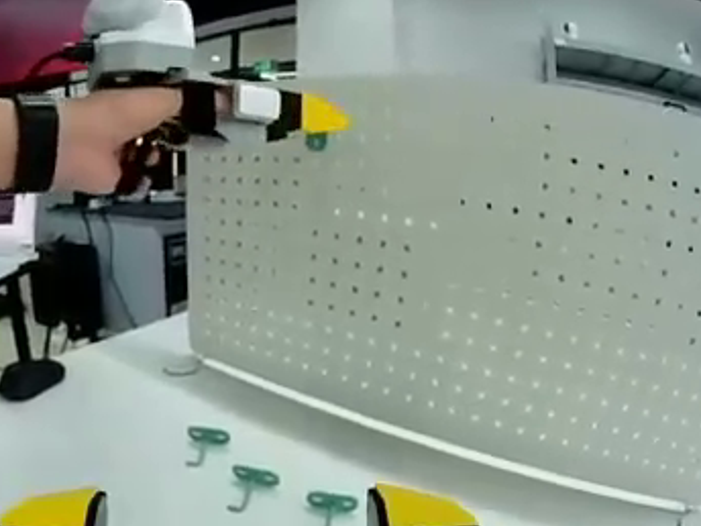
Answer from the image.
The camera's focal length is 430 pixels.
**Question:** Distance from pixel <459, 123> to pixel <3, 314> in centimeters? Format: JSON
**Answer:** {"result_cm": 324.7}

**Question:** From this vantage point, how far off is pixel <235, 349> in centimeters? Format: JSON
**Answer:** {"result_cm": 53.7}

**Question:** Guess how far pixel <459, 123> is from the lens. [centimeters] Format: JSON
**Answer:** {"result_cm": 37.6}

